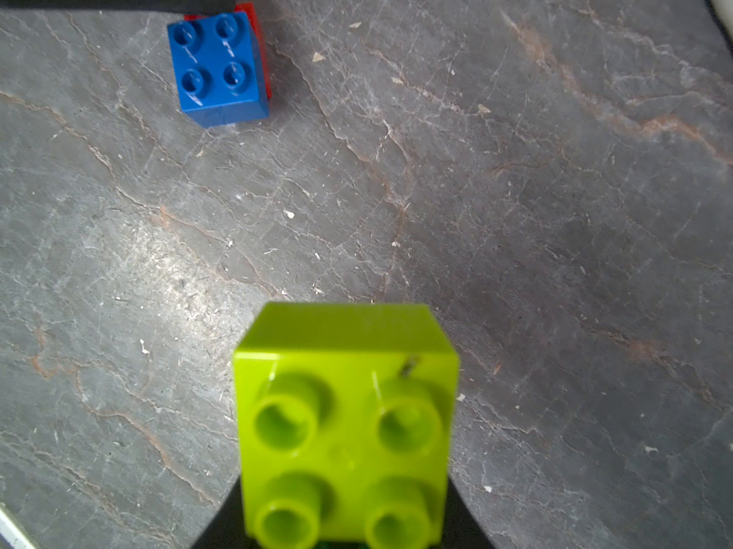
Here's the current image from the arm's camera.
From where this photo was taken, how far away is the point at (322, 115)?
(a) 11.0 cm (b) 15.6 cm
(b)

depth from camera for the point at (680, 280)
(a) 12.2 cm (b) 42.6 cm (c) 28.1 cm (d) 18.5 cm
(d)

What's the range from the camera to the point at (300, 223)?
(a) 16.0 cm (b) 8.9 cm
(a)

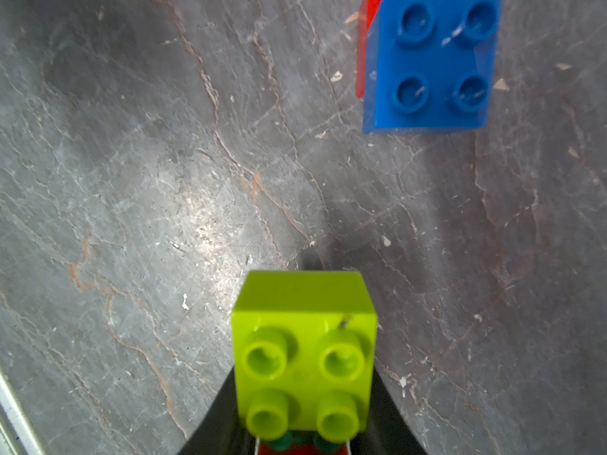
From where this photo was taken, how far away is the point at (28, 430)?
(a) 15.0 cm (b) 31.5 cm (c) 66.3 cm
(a)

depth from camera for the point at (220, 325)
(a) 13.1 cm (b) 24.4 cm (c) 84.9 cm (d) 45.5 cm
(a)

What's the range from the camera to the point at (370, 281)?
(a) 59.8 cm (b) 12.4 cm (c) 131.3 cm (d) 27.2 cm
(b)

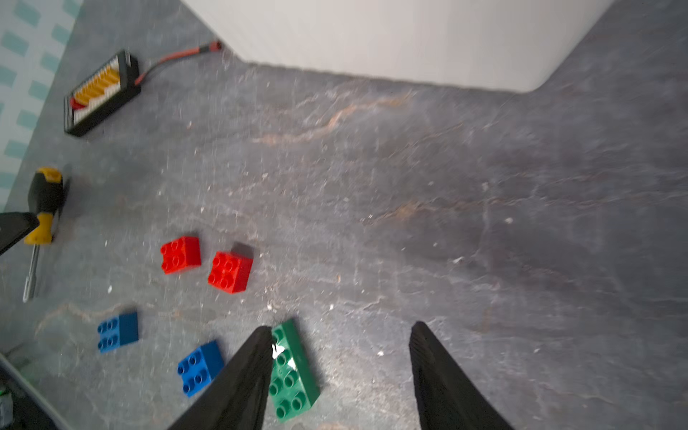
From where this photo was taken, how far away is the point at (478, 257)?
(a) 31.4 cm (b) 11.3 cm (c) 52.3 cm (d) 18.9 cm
(d)

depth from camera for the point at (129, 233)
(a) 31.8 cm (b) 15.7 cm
(a)

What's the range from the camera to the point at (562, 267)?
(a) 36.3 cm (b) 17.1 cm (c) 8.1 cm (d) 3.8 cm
(b)

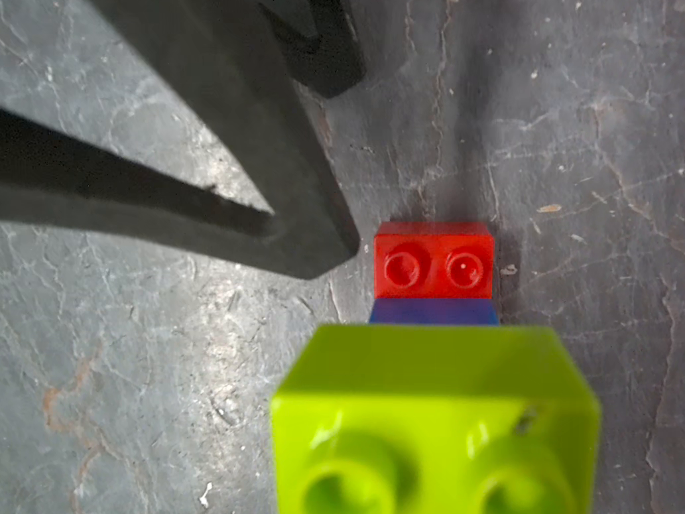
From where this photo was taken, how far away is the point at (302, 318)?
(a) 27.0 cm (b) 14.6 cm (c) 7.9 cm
(b)

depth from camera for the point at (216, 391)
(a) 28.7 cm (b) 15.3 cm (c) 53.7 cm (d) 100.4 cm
(b)

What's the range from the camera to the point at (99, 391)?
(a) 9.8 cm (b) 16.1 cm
(b)

